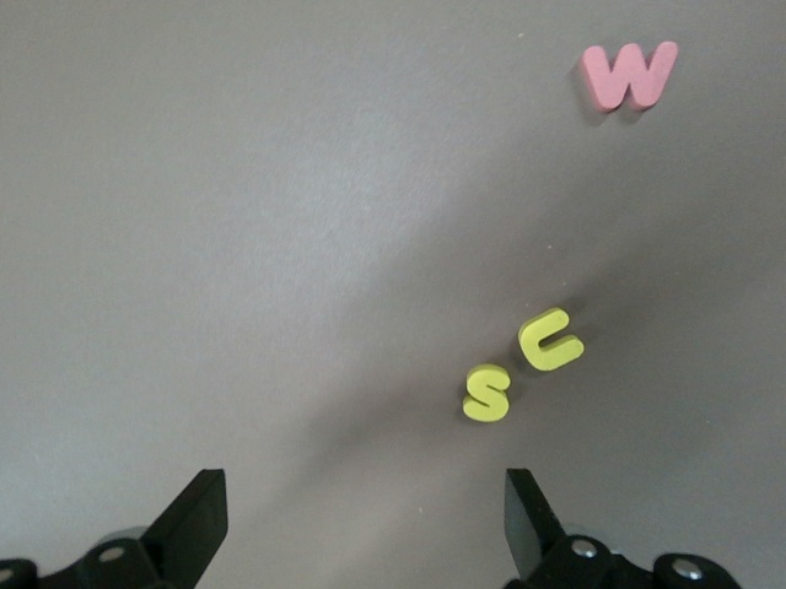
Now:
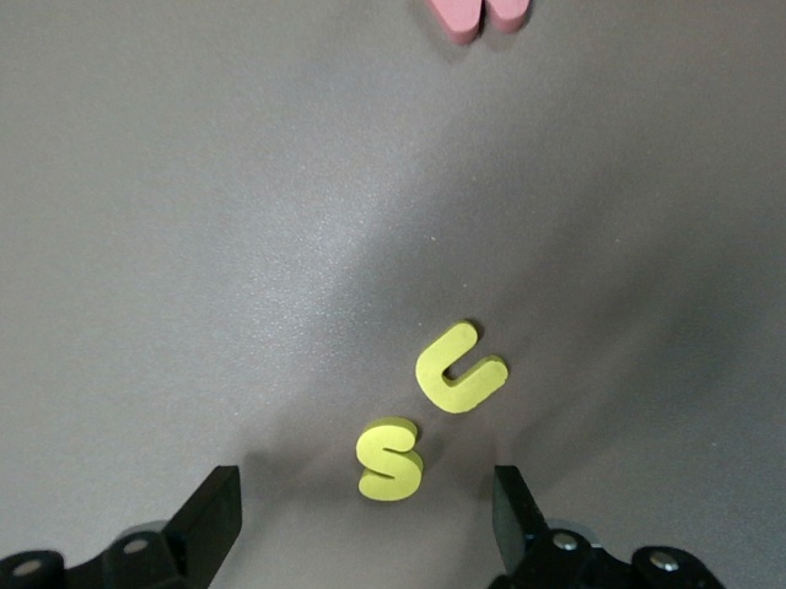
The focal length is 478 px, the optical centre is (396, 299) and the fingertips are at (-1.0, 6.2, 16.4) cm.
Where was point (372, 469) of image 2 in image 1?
[475, 398]
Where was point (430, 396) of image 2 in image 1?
[526, 355]
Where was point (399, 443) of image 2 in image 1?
[498, 383]
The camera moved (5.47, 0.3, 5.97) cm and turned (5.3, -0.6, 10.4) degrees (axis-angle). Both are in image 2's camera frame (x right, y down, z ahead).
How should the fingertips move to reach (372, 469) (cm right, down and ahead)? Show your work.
Same point in image 1: (475, 398)
Lens distortion: small
Without the rotation = (475, 398) rotated by (-5.3, 0.6, -10.4) degrees = (503, 428)
Disparity in x = 503 − 372 = 131 px
Pixels from centre = 503 − 396 = 107 px
Depth = (focal length × move right − pixels from centre × move ahead) / disparity = (478 × 5.47 − 107 × 5.97) / 131 = (2614.66 − 638.79) / 131 = 1975.87 / 131 = 15.1 cm
Right of the camera = (x − centre x) × depth / focal length = (372 − 396) × 15.1 / 478 = -0.8 cm
Down from the camera = (y − centre y) × depth / focal length = (469 − 299) × 15.1 / 478 = 5.4 cm
From the fingertips = (right, down, depth) − fingertips = (-0.8, 5.4, 15.1) − (-1.0, 6.2, 16.4) = (0.2, -0.8, -1.3) cm
Between the fingers? yes
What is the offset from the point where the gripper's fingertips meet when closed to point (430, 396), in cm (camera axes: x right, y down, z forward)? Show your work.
Same point in image 1: (526, 355)
Lens distortion: small
Without the rotation = (526, 355) rotated by (-5.3, 0.6, -10.4) degrees = (545, 375)
Disparity in x = 545 − 430 = 115 px
Pixels from centre = 545 − 396 = 149 px
Depth = (focal length × move right − pixels from centre × move ahead) / disparity = (478 × 5.47 − 149 × 5.97) / 115 = (2614.66 − 889.53) / 115 = 1725.13 / 115 = 15.0 cm
Right of the camera = (x − centre x) × depth / focal length = (430 − 396) × 15.0 / 478 = 1.1 cm
Down from the camera = (y − centre y) × depth / focal length = (396 − 299) × 15.0 / 478 = 3.0 cm
From the fingertips = (right, down, depth) − fingertips = (1.1, 3.0, 15.0) − (-1.0, 6.2, 16.4) = (2.1, -3.2, -1.4) cm
Between the fingers? no
